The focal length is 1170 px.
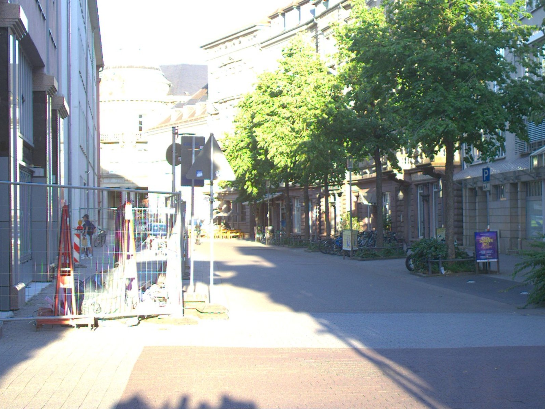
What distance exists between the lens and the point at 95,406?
10.1 metres

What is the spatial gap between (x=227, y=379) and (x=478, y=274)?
23.1 meters

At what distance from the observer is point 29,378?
11.6 m

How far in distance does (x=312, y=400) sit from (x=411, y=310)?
11.1m

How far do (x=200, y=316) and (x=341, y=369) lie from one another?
684 centimetres

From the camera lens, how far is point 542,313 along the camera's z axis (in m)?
21.3

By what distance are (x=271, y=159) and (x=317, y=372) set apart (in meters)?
65.5

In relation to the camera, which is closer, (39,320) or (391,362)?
(391,362)

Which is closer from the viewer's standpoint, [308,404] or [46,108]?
[308,404]

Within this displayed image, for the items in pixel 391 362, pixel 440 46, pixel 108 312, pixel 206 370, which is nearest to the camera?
pixel 206 370

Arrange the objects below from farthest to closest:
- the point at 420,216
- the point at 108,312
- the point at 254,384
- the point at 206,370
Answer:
1. the point at 420,216
2. the point at 108,312
3. the point at 206,370
4. the point at 254,384

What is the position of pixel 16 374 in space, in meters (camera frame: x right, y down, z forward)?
(-2.60, 1.72, 11.84)

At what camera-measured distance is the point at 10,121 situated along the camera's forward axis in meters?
21.0

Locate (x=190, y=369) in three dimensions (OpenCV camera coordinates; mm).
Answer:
(-849, 1697, 12083)

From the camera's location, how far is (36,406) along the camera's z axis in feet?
33.3

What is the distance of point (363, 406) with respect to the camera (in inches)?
389

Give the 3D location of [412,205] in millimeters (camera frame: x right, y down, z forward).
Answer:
(8069, 74, 67370)

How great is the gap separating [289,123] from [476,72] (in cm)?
2736

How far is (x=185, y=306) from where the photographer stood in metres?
17.7

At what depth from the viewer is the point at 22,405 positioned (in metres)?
10.2

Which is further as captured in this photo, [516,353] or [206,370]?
[516,353]

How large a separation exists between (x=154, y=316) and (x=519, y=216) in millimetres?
31646

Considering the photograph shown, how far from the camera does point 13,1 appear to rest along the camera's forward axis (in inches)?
827
